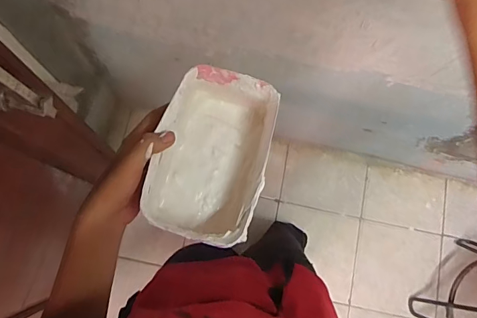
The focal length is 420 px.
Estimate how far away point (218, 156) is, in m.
0.43
